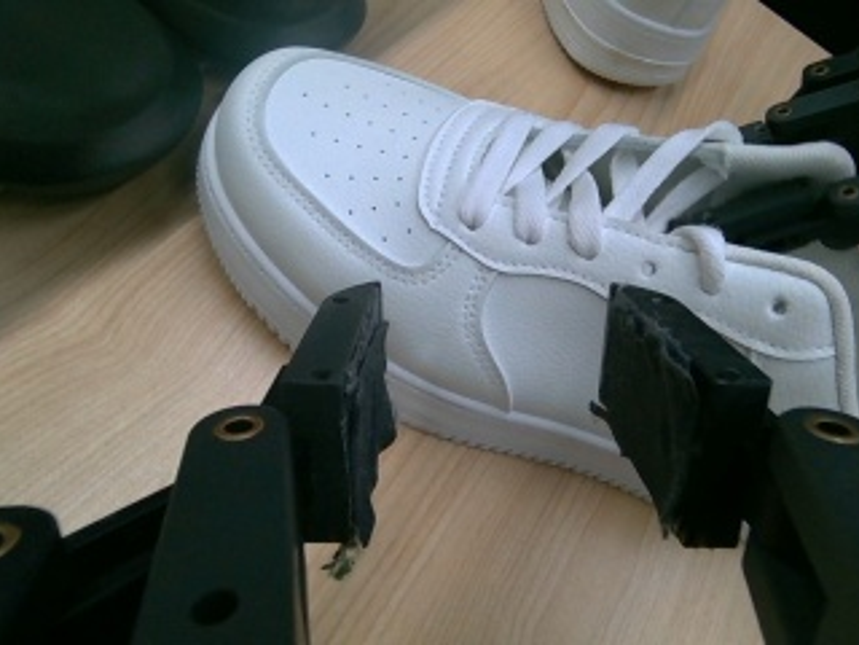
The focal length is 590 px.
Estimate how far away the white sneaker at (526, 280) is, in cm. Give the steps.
True size: about 18.6 cm
Edges: (205, 222), (852, 339)
Apparent size = sqrt((852 - 205)^2 + (339 - 222)^2) = 657 px
Distance from the camera = focal length * true size / apparent size = 590 * 18.6 / 657 = 16.7 cm
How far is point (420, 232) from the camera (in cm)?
16.6
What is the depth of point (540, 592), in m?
0.190
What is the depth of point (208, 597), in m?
0.050
